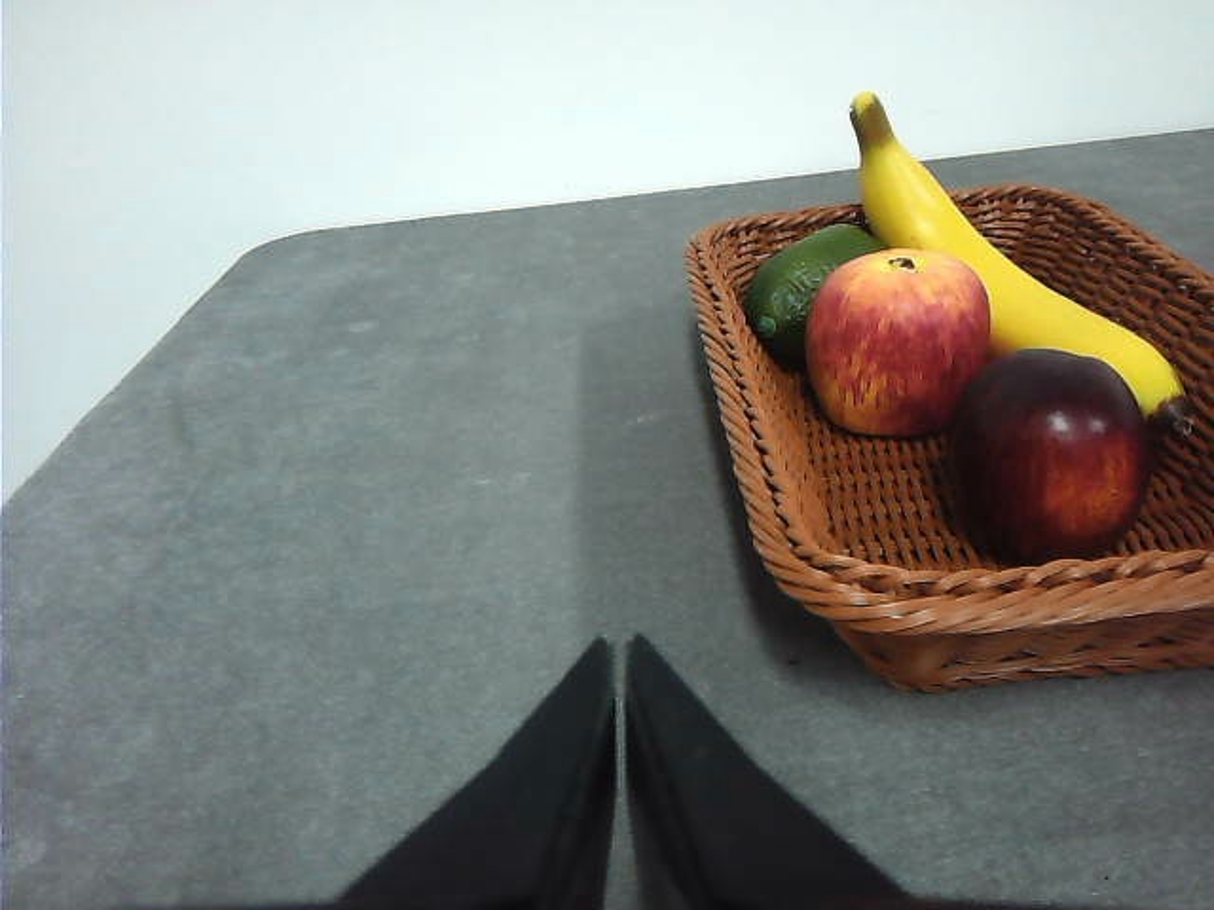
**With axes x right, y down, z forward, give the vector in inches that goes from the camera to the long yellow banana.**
(5.2, -4.3, 15.4)

